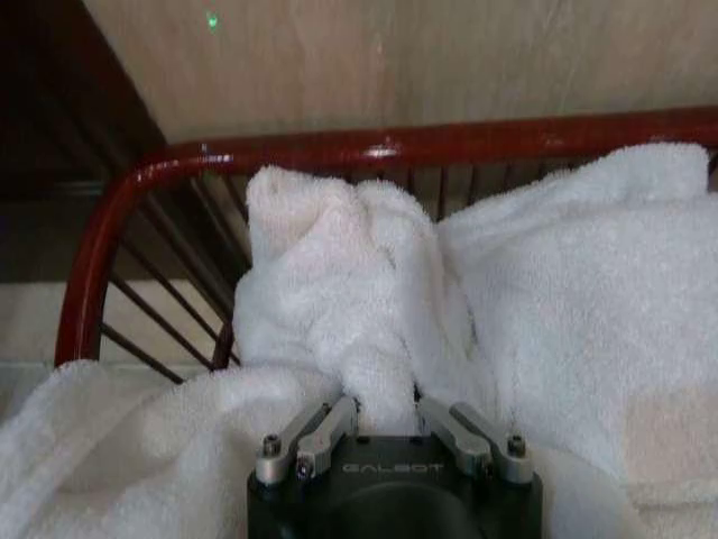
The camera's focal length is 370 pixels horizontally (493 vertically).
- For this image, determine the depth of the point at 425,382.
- 0.181 m
